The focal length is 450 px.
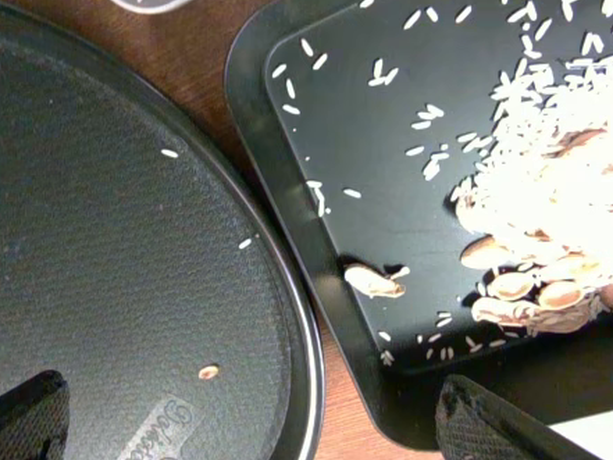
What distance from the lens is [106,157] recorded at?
0.188 metres

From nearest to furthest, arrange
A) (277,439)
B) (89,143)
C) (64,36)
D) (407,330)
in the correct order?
1. (64,36)
2. (89,143)
3. (407,330)
4. (277,439)

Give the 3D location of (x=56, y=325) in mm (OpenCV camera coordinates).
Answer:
(-130, 50, 221)

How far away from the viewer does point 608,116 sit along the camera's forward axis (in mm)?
181

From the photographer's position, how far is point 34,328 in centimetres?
22.1

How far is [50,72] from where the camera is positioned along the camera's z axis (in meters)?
0.175

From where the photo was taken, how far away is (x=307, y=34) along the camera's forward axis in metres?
0.172

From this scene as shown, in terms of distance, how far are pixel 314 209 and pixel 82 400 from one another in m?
0.171

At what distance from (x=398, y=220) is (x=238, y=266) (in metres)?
0.074

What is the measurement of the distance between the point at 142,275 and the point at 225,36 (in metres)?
0.114

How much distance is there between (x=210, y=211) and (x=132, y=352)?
0.297 feet

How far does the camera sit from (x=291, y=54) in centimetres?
17.4

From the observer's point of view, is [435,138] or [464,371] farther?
[464,371]

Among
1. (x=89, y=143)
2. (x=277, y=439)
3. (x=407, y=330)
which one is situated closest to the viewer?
(x=89, y=143)

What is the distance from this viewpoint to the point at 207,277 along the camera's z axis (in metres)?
0.209

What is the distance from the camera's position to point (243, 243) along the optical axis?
203 mm

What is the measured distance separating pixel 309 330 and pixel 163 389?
0.311ft

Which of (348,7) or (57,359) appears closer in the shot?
(348,7)

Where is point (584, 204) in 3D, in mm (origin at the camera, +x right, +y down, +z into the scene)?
(107, -10, 190)

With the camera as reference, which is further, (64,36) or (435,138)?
(435,138)

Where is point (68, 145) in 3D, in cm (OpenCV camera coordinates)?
(-10.4, -3.7, 18.6)

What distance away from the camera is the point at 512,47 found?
0.174 m

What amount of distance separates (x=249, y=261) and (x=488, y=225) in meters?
0.103
